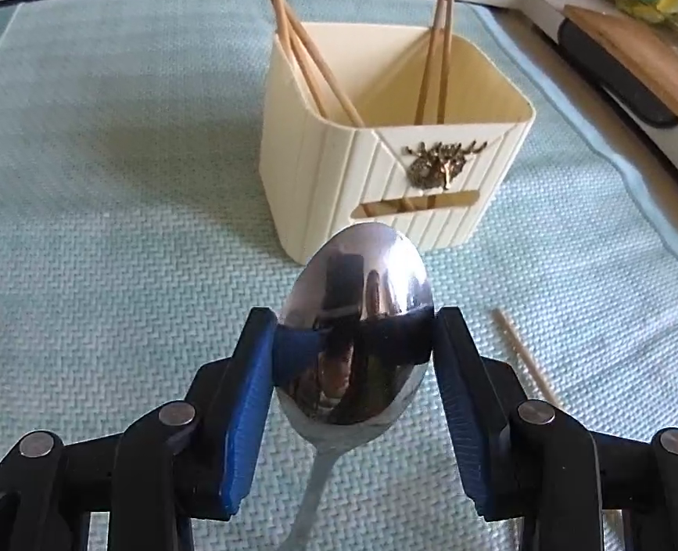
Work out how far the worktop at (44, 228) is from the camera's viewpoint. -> Looking through the camera, the worktop at (44, 228) is about 31.2 centimetres away.
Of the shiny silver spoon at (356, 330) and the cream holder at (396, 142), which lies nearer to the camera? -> Of the two, the shiny silver spoon at (356, 330) and the cream holder at (396, 142), the one nearest the camera is the shiny silver spoon.
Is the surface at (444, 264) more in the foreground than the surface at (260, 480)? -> nope
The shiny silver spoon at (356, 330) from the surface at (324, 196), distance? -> The vector from the shiny silver spoon at (356, 330) to the surface at (324, 196) has a length of 18.7 centimetres.
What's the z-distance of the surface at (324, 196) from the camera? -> From the viewpoint of this photo, the surface at (324, 196) is 28.6 centimetres away.
